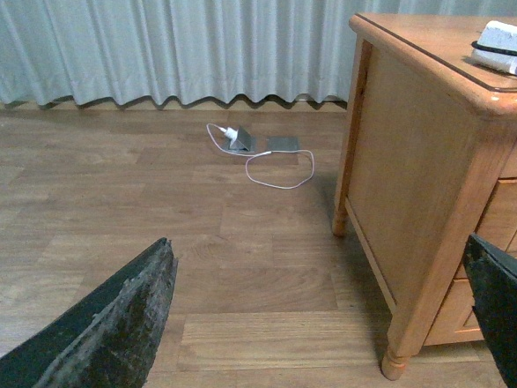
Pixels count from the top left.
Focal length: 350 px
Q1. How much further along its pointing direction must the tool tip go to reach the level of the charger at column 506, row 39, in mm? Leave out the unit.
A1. 267

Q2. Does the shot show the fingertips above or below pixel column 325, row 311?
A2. above

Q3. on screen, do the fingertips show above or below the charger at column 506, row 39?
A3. below

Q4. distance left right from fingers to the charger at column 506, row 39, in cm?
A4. right 20.0

